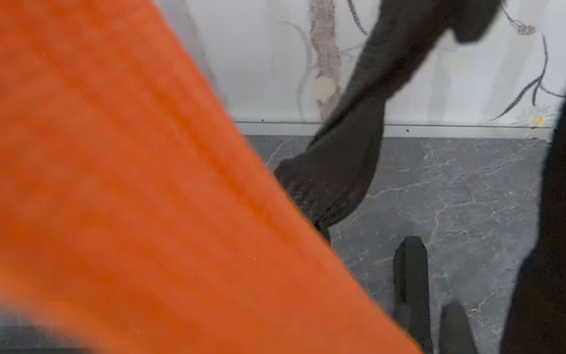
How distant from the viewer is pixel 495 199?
0.615m

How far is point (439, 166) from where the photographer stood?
65.0 cm

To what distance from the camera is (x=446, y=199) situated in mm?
626

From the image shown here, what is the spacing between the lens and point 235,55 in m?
0.626

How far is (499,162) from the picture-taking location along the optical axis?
2.105 feet

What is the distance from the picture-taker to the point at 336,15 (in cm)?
54.9

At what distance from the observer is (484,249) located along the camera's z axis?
58.6 centimetres
